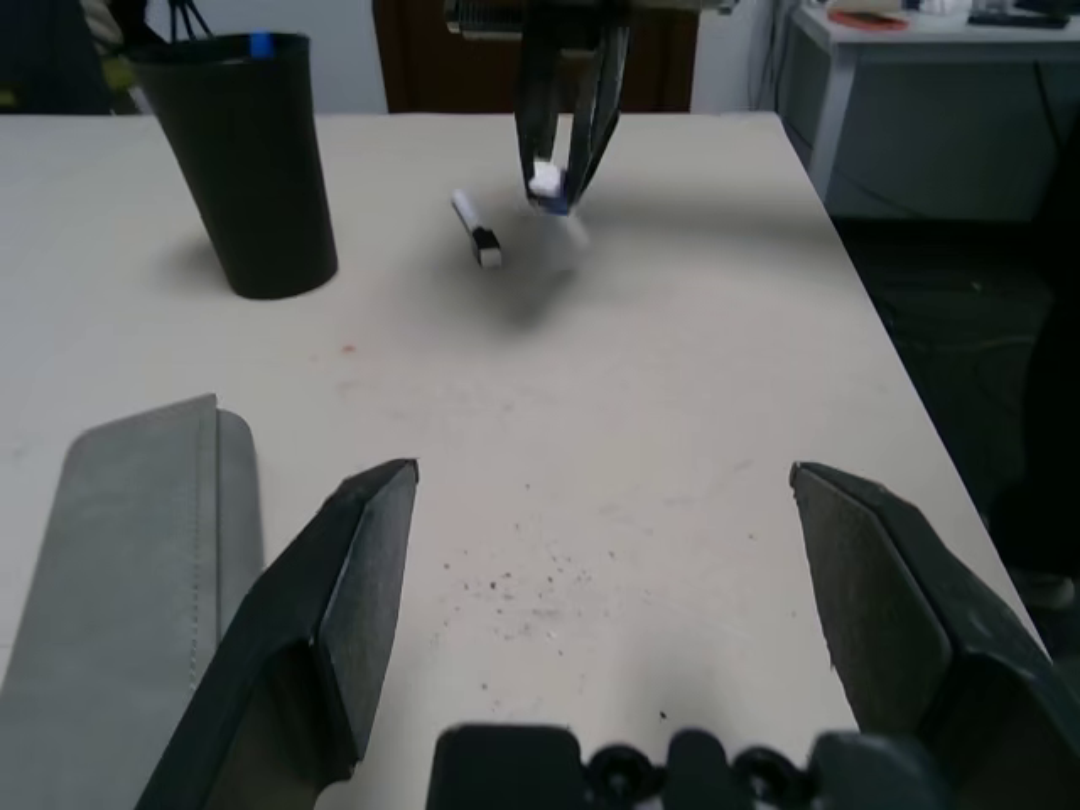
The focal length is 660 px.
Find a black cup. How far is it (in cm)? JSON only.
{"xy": [230, 108], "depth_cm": 28.1}
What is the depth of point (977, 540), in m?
0.20
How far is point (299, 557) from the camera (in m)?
0.09
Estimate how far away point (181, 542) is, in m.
0.18
